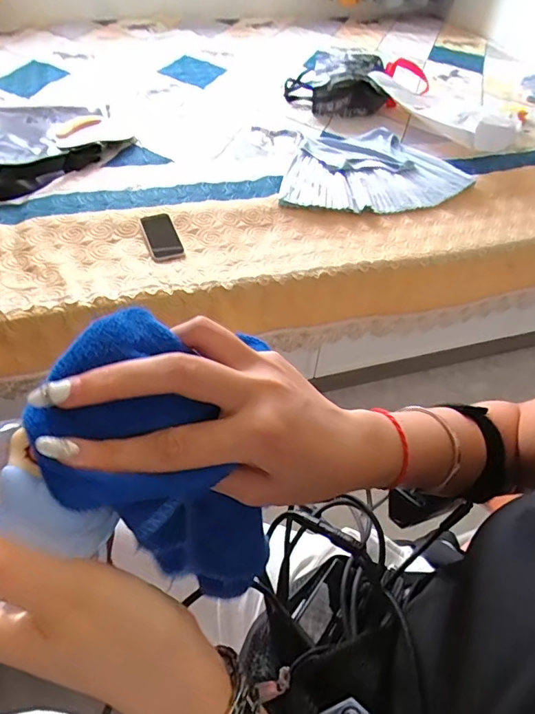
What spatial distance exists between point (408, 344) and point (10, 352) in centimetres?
97.4

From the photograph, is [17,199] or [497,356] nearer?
[17,199]

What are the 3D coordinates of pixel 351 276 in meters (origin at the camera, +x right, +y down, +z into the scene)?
(0.187, -0.181, 1.046)

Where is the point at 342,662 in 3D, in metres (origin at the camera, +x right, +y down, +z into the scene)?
(0.050, 0.205, 0.314)

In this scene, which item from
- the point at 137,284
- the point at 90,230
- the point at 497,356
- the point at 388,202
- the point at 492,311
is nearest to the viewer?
the point at 137,284

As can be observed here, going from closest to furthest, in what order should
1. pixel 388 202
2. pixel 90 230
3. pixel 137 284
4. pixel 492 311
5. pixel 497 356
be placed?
1. pixel 137 284
2. pixel 90 230
3. pixel 388 202
4. pixel 492 311
5. pixel 497 356

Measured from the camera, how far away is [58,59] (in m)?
1.806

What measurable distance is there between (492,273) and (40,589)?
1.224 metres

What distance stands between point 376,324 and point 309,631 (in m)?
0.922

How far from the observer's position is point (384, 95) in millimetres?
1449

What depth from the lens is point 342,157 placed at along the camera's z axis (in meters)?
1.271

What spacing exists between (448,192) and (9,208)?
1.093m

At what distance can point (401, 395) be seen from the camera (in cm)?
135.2

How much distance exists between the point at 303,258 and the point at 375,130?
0.638 metres

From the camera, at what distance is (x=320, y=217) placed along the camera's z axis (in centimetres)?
114.3

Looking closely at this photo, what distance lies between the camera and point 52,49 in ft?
6.032

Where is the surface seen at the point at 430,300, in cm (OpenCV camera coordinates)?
(40.6, -14.1, 116.7)

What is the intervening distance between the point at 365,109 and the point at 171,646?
5.361ft

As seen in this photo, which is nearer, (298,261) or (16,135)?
(298,261)

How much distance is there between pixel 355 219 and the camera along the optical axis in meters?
1.156

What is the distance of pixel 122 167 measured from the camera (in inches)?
47.97

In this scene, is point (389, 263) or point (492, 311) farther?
point (492, 311)

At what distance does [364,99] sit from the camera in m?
1.477
